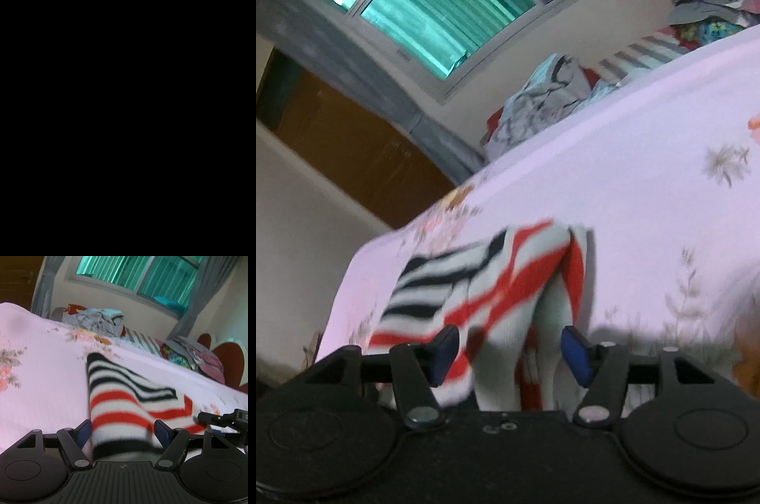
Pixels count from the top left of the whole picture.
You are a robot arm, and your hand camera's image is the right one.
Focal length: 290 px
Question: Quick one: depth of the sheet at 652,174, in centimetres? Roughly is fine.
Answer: 21 cm.

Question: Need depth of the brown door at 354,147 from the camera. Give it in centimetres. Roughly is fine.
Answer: Close to 184 cm.

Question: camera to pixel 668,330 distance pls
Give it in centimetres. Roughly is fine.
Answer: Looks like 14 cm.

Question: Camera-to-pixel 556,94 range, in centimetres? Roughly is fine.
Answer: That's 108 cm.

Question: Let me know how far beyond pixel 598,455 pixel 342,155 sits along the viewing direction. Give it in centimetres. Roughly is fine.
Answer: Depth difference is 185 cm.

